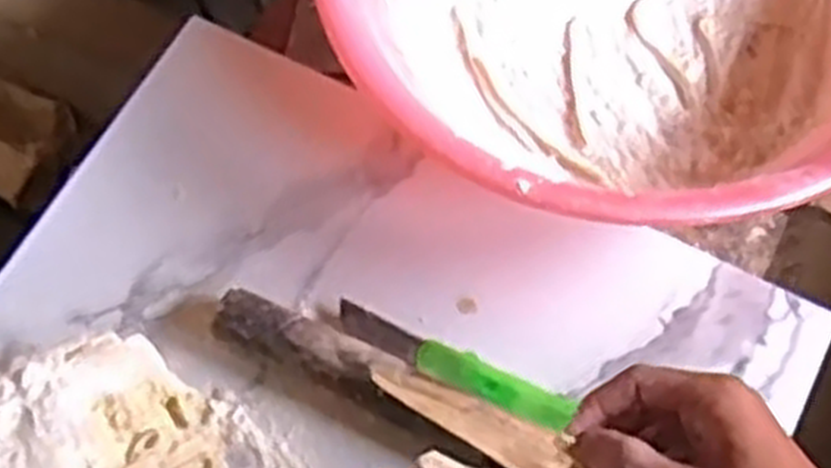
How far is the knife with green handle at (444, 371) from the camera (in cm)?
66.8
